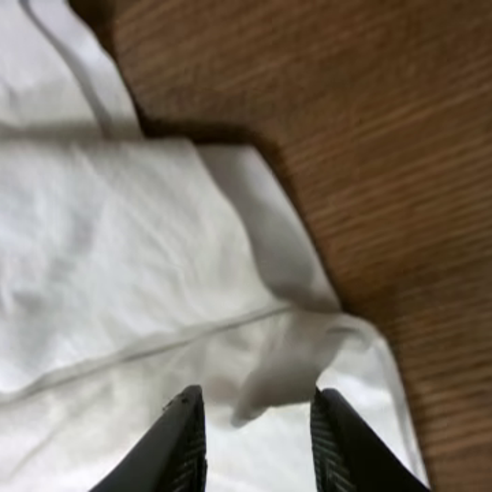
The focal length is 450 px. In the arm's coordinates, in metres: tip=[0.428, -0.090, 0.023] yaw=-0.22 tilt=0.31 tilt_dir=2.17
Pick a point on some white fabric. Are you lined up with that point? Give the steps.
White fabric: pixel (51, 293)
Going straight down, the gripper lands at: (292, 348)
Gap right in the image ≈ -0.077 m
Gap up in the image ≈ 0.009 m
Image right, in the arm's axes = (cos(yaw), sin(yaw)) = (cos(-0.22), sin(-0.22)) = (0.976, -0.218)
Image up, in the arm's axes = (-sin(yaw), cos(yaw)) = (0.218, 0.976)
Move = gap right × image right + gap up × image up = -0.077 × (0.976, -0.218) + 0.009 × (0.218, 0.976) = (-0.073, 0.026) m
New position = tip + move = (0.428, -0.090) + (-0.073, 0.026) = (0.355, -0.064) m
Length of the move = √((-0.073)² + 0.026²) = 0.077 m
Lined up (within 0.02 m)? 0.077 ≥ 0.02, so no
